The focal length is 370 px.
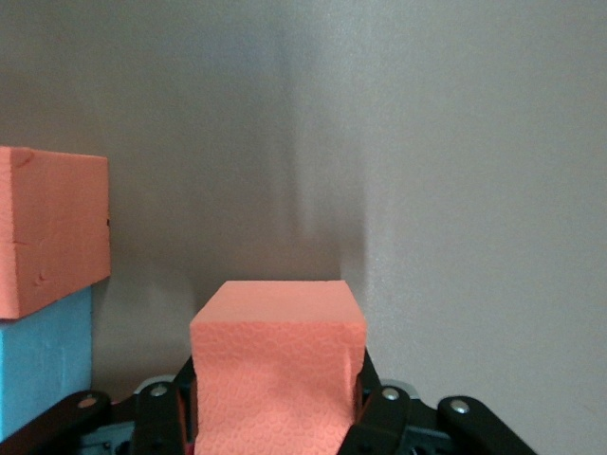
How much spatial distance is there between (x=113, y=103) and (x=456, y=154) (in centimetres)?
16.8

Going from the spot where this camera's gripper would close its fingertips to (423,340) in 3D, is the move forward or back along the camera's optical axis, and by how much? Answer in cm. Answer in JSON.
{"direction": "forward", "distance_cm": 3.1}

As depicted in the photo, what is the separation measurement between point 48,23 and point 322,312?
179 mm

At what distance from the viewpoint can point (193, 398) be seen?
124 mm

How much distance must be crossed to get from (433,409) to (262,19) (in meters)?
0.176

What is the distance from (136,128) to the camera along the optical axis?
0.574 feet

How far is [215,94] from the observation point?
0.174m

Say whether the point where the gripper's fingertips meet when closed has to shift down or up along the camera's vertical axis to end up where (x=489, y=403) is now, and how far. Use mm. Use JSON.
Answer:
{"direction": "down", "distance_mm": 33}

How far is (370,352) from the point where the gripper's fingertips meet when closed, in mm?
54

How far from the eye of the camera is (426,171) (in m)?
0.183

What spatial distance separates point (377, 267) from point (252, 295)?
70 mm

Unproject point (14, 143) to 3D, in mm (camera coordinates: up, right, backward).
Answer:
(42, -139, -174)

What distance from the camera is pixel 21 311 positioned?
0.407ft

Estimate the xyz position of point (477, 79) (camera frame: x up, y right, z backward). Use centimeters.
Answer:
(7.4, 8.3, -17.8)

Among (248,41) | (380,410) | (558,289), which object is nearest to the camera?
(380,410)

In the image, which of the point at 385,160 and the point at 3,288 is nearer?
the point at 3,288

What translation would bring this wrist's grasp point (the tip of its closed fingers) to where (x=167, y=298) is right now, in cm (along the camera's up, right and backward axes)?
(2.8, -6.1, -2.2)

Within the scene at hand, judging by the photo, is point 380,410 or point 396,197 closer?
point 380,410

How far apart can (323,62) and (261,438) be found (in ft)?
0.526

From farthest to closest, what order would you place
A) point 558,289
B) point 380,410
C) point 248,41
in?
1. point 558,289
2. point 248,41
3. point 380,410

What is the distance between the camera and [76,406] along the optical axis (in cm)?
10.3

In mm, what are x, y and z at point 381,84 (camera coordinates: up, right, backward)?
(71, 36, -176)

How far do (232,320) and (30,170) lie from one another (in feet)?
0.288

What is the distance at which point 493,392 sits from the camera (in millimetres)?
201

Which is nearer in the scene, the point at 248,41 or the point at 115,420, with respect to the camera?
the point at 115,420

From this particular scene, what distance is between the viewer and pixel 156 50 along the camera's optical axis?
0.170 meters

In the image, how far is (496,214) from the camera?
187mm
